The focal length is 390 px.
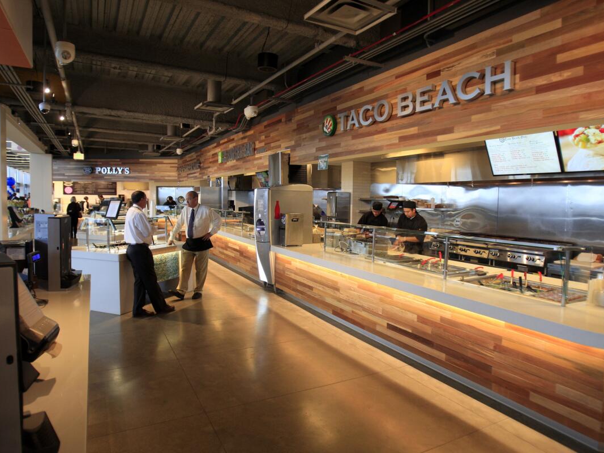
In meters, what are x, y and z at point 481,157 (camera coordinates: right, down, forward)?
(2.85, -1.09, 6.11)

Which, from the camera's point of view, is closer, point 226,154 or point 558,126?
point 558,126

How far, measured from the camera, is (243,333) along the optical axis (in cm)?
482

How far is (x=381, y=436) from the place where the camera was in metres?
2.78

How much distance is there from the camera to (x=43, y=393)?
1672mm

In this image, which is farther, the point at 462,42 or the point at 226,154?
the point at 226,154

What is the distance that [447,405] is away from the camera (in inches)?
125

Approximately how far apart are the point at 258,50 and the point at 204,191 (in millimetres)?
8773

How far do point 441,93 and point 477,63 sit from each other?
0.50m

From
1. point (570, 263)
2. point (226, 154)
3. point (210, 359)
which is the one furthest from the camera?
point (226, 154)

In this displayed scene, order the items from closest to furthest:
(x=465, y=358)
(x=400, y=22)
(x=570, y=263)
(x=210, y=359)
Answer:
(x=570, y=263)
(x=465, y=358)
(x=210, y=359)
(x=400, y=22)

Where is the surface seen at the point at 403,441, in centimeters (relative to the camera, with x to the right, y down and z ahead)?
(72, 151, 272)

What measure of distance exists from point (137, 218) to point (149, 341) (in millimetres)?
1631

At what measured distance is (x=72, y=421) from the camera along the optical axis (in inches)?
58.3

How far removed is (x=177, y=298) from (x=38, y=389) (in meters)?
4.78

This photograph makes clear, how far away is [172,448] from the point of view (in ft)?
8.55

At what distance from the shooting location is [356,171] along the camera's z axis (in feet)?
22.6

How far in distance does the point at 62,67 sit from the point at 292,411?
5.97 m

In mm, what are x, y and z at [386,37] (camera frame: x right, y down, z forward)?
(1037, -2329, 4749)

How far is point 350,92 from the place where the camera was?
20.1ft

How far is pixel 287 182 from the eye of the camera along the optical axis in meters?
7.56

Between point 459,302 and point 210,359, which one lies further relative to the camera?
point 210,359

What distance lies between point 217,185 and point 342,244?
33.5 feet
